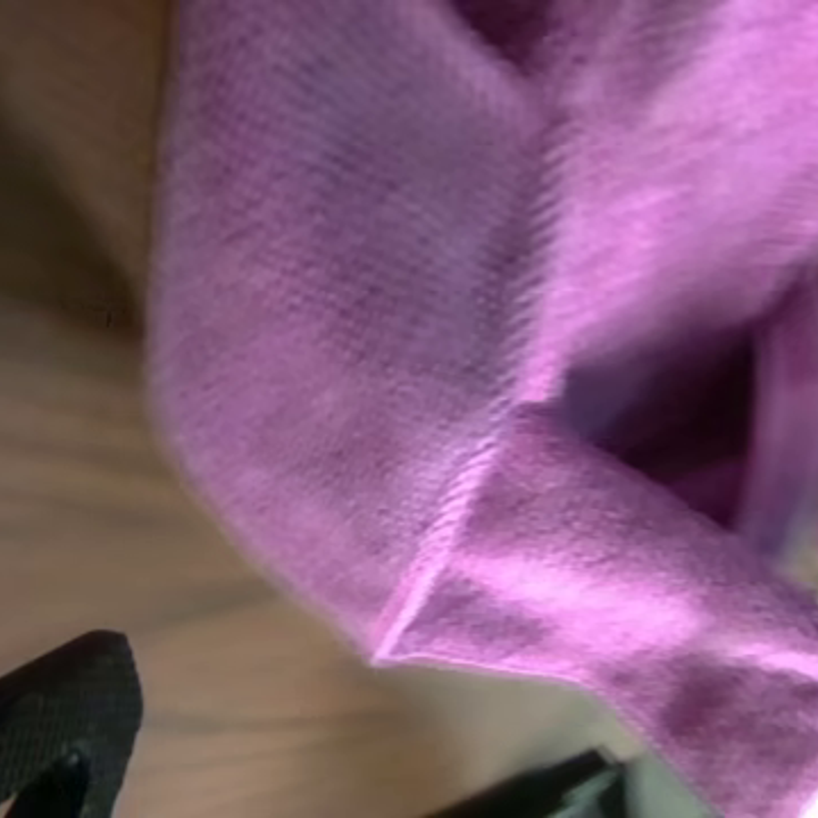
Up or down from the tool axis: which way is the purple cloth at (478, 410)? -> up
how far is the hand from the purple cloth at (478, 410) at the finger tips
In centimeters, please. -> approx 3.6 cm
